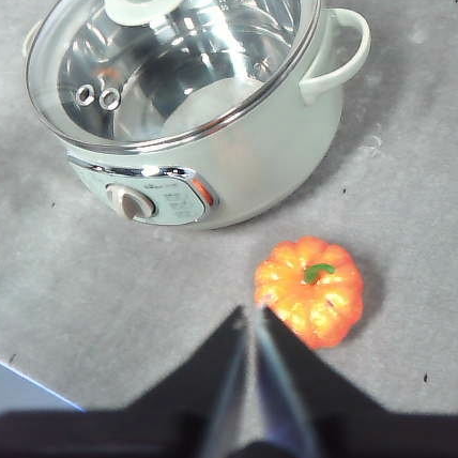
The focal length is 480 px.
> Please say whether the knob located at (131, 203) lies to the right of the robot's hand. (Y/N)
N.
> Which of the orange pumpkin and the lid sits nearer to my fingertips?
The orange pumpkin.
> fingertips to the pot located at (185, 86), full move in tool frame pls
Roughly is fine. Don't use digits.
Left: seven centimetres, up: two centimetres, forward: forty-one centimetres.
> How far forward, along the gripper's axis, is the knob located at (131, 203) from the tips of the jaws? Roughly is fine. Don't use digits.
Twenty-three centimetres.
